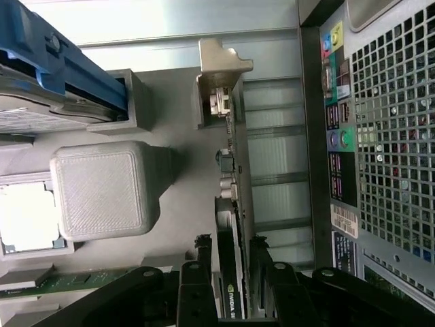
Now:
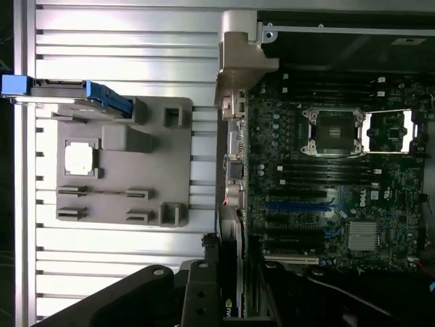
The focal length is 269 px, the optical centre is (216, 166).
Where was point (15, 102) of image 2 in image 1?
out of view
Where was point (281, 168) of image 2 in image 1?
out of view
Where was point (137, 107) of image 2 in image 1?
[137, 94]
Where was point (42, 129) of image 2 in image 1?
out of view
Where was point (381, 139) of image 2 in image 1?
out of view
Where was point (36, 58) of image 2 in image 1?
out of view
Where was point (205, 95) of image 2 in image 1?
[265, 57]
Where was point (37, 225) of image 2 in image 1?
out of view
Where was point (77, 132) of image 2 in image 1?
[16, 164]
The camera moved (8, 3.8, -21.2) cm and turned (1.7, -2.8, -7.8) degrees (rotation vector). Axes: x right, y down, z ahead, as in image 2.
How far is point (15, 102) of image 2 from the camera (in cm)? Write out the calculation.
Match in image 1: out of view, so can't triangulate
Depth by eye ~ 30.5 cm
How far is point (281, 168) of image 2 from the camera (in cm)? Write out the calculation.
Match in image 1: out of view, so can't triangulate
Depth by eye ~ 40.3 cm
